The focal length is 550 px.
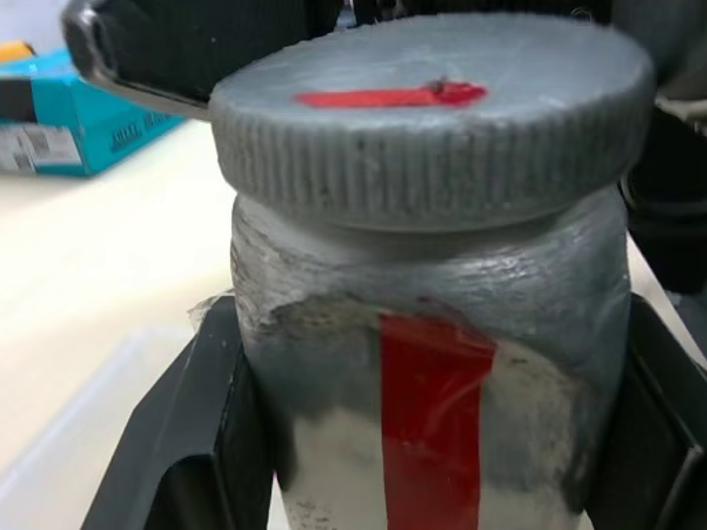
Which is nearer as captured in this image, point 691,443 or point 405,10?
point 691,443

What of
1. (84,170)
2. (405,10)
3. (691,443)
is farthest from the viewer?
(84,170)

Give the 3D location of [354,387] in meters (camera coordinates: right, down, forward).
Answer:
(0.000, 0.014, 0.062)

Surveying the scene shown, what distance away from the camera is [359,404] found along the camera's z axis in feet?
0.21

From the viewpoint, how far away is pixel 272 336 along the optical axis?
6.5 cm

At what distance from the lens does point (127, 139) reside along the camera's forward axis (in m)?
0.63

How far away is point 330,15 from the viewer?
0.311ft

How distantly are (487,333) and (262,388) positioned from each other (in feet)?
0.10

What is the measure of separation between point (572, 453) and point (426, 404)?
0.068 feet

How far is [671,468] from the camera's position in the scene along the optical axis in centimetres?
5.9

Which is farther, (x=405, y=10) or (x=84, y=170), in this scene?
(x=84, y=170)

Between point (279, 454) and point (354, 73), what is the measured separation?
5.2cm

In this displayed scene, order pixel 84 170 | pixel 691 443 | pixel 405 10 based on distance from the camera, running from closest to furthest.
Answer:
pixel 691 443
pixel 405 10
pixel 84 170

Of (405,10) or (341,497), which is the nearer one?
(341,497)

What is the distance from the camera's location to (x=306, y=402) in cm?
6.7

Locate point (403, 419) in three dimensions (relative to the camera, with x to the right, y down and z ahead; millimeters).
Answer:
(6, 17, 63)

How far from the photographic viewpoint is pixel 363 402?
63 millimetres

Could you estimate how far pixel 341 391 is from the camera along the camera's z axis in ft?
0.21

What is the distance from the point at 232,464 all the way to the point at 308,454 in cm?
1.1

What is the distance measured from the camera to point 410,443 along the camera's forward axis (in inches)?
2.52

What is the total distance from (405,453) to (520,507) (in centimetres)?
1.7

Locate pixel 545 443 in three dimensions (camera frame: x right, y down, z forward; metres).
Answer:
(0.022, 0.021, 0.064)
